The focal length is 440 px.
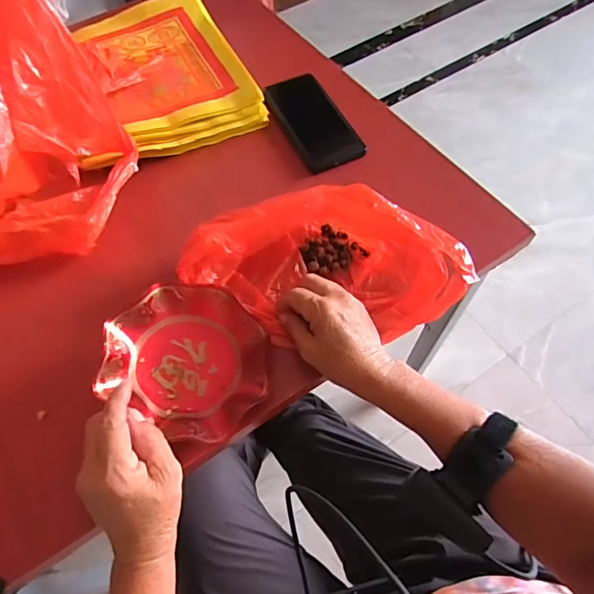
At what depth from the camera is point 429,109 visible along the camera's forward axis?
1367 mm

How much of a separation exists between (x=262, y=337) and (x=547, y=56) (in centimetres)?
161.6

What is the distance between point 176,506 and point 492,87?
4.988ft

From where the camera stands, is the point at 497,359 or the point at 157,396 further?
the point at 497,359

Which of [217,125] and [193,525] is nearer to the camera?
[193,525]

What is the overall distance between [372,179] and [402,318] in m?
0.190

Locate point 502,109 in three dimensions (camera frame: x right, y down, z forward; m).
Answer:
(0.627, -0.572, 1.341)

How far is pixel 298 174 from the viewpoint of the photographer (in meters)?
0.514

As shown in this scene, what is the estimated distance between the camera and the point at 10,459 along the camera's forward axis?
0.377 metres

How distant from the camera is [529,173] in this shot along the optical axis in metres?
1.224

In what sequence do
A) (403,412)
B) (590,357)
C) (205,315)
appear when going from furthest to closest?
1. (590,357)
2. (205,315)
3. (403,412)

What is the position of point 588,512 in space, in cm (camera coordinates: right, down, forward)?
(18.9, 14.0, 28.4)

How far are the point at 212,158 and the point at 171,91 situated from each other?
0.107 m

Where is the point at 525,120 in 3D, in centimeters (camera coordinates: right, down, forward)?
(68.1, -52.5, 130.7)

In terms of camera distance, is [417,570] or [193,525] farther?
[193,525]

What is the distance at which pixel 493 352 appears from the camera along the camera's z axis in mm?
1004

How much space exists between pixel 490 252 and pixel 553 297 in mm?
702

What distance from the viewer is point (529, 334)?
1001mm

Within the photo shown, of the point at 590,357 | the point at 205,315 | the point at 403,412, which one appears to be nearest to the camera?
the point at 403,412

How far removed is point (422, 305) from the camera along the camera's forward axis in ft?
1.409

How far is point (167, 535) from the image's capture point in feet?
1.054

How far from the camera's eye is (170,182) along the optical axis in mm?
516

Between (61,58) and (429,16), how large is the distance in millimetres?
1563
